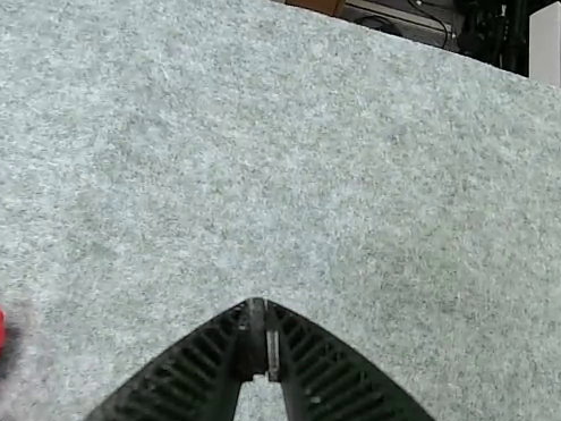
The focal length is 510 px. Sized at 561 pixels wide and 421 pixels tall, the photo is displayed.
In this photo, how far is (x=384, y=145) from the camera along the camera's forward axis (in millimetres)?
299

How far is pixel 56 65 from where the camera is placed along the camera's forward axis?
0.993ft

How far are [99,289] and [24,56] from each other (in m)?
0.146

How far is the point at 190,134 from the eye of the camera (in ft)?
0.967

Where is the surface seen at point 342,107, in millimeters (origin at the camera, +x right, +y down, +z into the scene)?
(37, -61, 306)

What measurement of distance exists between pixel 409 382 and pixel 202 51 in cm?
22.1

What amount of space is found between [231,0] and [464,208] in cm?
18.9

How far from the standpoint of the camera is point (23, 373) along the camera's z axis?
247 millimetres

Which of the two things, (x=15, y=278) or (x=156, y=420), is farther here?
(x=15, y=278)

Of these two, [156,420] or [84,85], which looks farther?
[84,85]

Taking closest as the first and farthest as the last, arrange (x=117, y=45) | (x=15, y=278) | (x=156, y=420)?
(x=156, y=420), (x=15, y=278), (x=117, y=45)

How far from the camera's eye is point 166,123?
29.6cm

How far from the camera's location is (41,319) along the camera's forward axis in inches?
10.10

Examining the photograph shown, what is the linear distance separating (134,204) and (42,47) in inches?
4.43

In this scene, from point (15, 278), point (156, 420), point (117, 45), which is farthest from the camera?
point (117, 45)

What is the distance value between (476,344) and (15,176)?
0.852ft

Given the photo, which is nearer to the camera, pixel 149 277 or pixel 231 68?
pixel 149 277

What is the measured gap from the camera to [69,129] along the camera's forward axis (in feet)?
0.953

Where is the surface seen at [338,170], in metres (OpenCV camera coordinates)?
(0.033, -0.022, 0.292)

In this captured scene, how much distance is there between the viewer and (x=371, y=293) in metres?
0.270

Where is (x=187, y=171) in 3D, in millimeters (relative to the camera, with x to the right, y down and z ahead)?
(-51, -21, 287)

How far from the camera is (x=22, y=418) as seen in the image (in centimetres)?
24.1

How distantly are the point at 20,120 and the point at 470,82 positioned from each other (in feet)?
0.862
